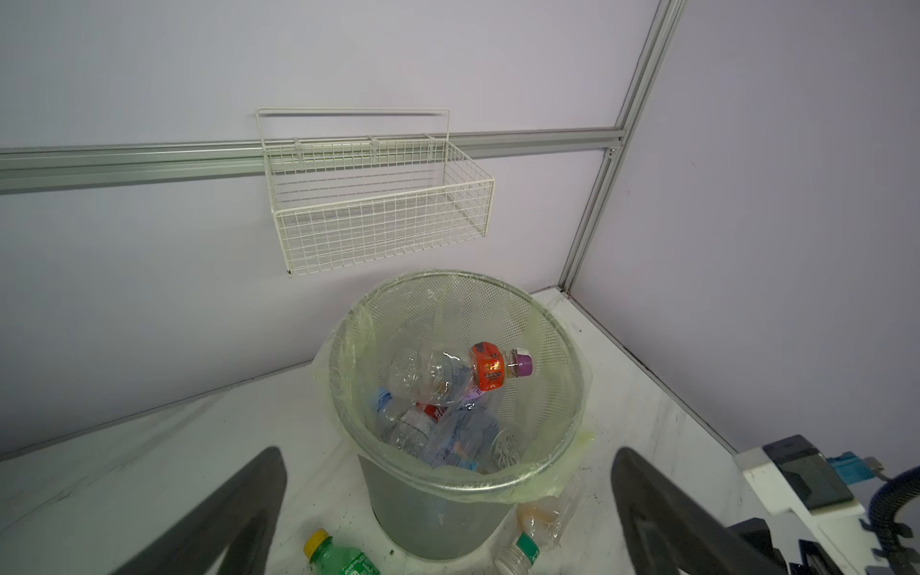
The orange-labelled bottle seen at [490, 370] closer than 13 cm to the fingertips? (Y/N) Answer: N
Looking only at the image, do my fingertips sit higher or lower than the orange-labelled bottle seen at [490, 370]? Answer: lower
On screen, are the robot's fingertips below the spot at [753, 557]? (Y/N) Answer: N
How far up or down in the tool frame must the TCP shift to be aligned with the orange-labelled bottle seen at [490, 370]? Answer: down: 17.7 cm
